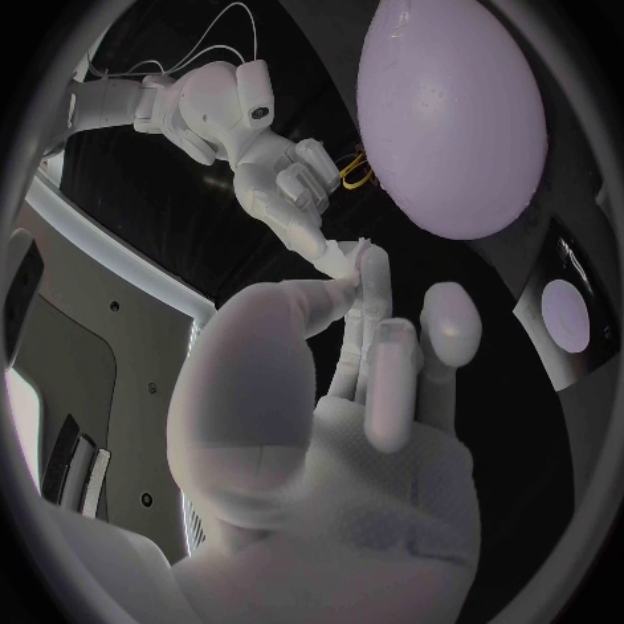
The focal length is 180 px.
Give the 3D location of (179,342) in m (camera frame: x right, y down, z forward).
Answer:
(-1.020, 0.184, 1.159)

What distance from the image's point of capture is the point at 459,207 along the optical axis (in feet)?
0.290

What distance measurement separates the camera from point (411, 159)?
3.42 inches

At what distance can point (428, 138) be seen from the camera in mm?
69

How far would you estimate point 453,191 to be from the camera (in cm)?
8.2

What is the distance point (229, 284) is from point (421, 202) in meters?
1.469

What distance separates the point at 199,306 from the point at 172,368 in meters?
0.493

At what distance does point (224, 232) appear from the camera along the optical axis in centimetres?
103.7

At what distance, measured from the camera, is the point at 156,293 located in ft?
3.532

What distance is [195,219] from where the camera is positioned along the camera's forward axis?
92.2 cm

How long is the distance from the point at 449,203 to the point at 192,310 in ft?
5.407

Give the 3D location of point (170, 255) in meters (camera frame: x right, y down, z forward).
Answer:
(-1.057, -0.342, 1.074)

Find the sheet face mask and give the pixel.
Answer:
(355, 249)

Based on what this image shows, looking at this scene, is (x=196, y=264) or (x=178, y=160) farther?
(x=196, y=264)

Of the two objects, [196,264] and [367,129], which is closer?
[367,129]

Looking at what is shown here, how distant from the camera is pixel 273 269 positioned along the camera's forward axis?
1037 millimetres

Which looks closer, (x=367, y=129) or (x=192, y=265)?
(x=367, y=129)

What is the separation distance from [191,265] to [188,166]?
0.656m
